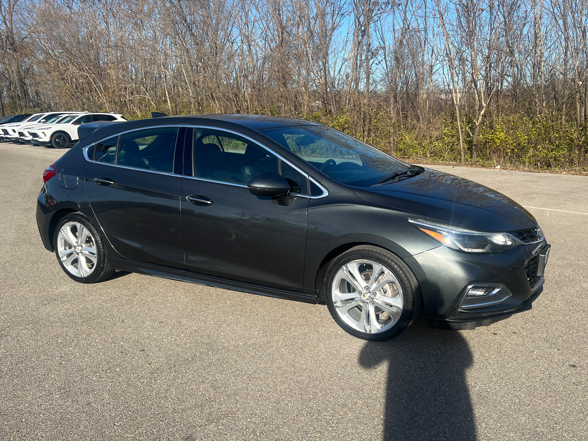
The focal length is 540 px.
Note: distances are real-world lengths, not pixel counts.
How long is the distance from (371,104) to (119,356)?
16898mm

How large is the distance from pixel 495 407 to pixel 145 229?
323 centimetres

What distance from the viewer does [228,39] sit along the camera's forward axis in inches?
982

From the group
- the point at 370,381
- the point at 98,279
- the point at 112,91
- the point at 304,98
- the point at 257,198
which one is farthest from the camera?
the point at 112,91

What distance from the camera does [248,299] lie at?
4.96 meters

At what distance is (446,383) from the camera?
3.39m

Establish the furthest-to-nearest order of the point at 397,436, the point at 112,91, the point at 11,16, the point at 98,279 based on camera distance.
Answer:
the point at 11,16
the point at 112,91
the point at 98,279
the point at 397,436

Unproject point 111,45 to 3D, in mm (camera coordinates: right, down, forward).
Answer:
(-11103, -10655, 33259)

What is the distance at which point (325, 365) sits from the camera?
367cm

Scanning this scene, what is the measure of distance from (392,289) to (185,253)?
1.85m

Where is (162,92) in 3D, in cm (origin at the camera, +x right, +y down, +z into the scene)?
(-743, -723, 3071)

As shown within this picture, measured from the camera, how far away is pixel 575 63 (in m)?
15.4

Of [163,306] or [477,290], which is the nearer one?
[477,290]

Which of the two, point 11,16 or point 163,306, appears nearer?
point 163,306

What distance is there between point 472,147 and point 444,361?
14424 mm

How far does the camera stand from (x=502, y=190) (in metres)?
11.2

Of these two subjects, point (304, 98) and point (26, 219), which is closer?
point (26, 219)

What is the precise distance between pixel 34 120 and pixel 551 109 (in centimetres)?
2816

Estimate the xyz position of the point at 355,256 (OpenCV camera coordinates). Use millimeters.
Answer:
(459, 264, 3953)

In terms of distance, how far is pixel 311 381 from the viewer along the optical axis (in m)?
3.47

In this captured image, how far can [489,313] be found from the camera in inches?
147

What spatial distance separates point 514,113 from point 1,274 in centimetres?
1535

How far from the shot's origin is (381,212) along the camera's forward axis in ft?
12.8
